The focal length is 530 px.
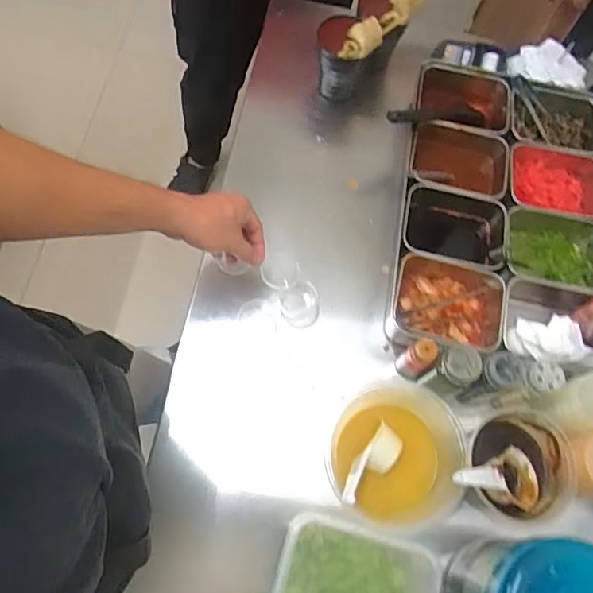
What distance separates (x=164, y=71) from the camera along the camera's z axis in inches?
65.35

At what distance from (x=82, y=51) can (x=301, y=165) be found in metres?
0.98

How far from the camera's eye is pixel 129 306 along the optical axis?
1359 millimetres

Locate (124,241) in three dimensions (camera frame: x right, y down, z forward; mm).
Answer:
(-426, -137, 1301)

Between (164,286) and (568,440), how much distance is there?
3.355 ft

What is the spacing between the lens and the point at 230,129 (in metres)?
1.32

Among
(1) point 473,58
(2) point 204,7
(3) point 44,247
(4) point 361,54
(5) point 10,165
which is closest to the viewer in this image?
(5) point 10,165

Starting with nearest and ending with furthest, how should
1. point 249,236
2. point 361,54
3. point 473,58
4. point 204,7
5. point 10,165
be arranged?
point 10,165 < point 249,236 < point 361,54 < point 473,58 < point 204,7

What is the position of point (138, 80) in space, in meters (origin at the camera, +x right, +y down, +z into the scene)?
(-0.511, -0.698, 1.699)

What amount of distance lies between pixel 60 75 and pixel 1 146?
5.058ft

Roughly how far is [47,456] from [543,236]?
2.135 ft

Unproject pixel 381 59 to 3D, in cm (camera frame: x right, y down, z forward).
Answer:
(12.1, -34.1, 75.7)

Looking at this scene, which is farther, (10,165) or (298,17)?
(298,17)

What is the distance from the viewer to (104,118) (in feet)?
5.90

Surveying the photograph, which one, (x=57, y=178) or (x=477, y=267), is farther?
(x=477, y=267)

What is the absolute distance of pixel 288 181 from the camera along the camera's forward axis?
3.938 feet

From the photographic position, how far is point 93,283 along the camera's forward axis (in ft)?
4.39

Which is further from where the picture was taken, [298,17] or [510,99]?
[298,17]

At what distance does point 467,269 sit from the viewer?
26.04 inches

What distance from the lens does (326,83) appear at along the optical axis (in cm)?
75.2

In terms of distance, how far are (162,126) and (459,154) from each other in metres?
1.33

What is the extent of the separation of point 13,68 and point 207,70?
0.89 meters

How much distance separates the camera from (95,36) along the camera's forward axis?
164.6 cm
